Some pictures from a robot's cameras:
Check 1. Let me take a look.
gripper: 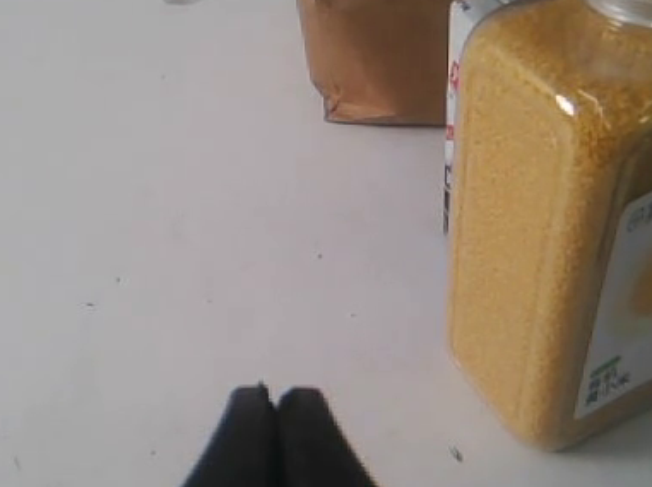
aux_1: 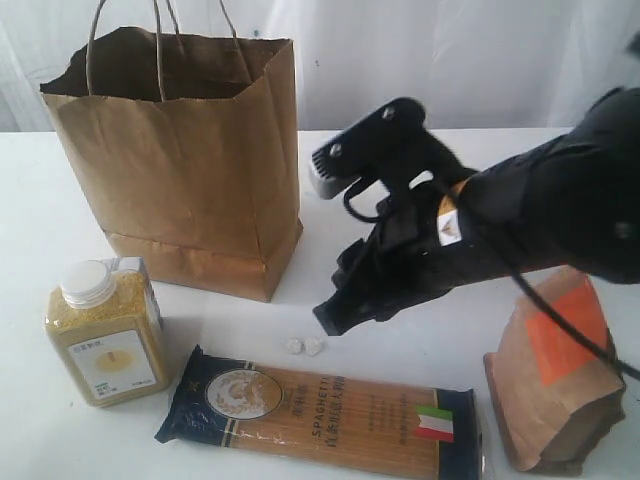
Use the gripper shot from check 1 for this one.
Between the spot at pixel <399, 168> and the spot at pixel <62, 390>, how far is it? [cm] 15.5 cm
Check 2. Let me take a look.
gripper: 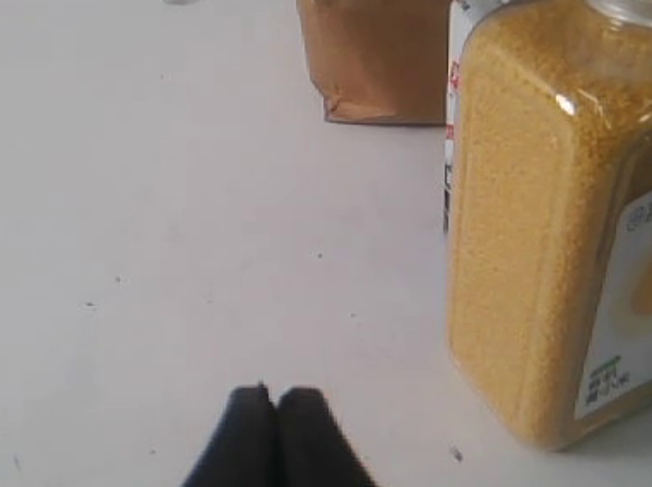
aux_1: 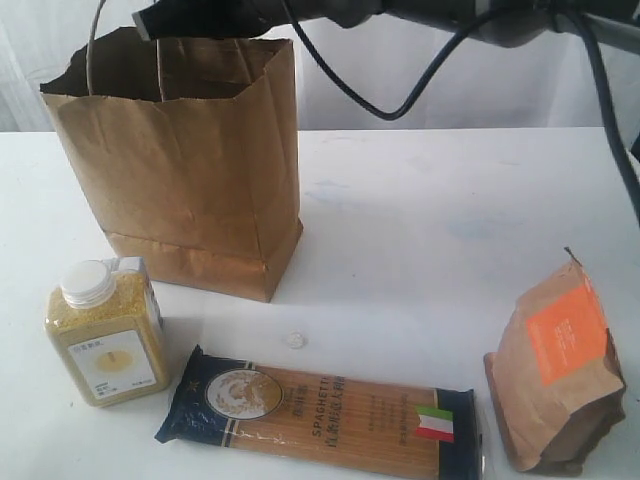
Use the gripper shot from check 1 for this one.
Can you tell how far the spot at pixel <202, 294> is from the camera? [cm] 28.7 cm
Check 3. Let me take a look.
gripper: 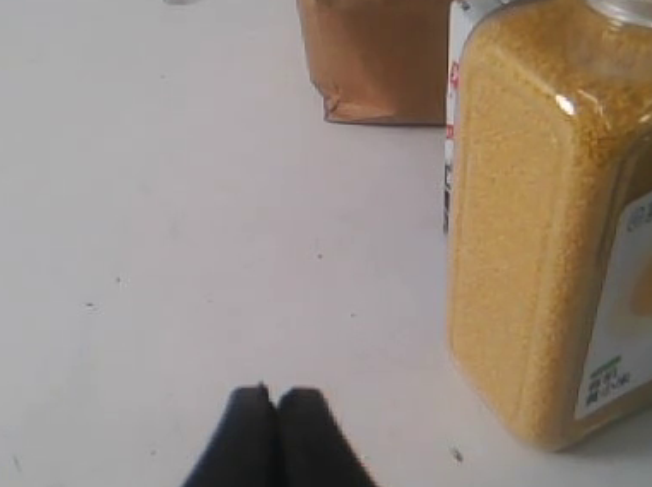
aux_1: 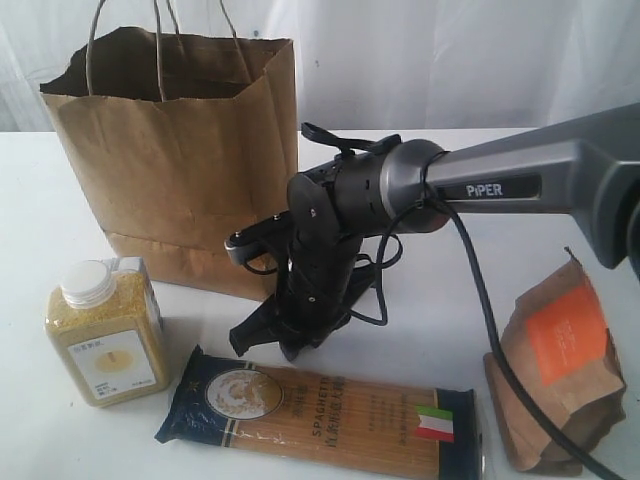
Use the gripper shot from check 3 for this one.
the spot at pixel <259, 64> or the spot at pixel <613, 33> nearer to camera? The spot at pixel <613, 33>
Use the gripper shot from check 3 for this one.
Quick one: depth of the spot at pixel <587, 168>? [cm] 16.7 cm
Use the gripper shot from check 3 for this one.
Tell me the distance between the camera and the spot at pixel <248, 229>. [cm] 31.2 cm
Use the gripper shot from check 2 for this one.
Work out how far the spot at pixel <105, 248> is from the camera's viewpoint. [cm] 30.8 cm
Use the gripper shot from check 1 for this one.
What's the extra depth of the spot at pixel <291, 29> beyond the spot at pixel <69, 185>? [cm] 9.1 cm
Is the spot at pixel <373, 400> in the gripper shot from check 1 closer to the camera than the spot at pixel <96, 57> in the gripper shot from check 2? Yes
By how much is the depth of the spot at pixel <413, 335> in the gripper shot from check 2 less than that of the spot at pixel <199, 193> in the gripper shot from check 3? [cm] 6.1 cm
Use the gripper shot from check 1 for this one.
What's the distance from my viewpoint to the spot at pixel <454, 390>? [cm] 25.3 cm
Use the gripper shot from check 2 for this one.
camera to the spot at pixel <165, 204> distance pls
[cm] 32.6 cm
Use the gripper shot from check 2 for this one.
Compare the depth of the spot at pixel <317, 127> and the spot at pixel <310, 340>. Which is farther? The spot at pixel <317, 127>
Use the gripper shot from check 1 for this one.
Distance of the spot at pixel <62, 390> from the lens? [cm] 25.8 cm
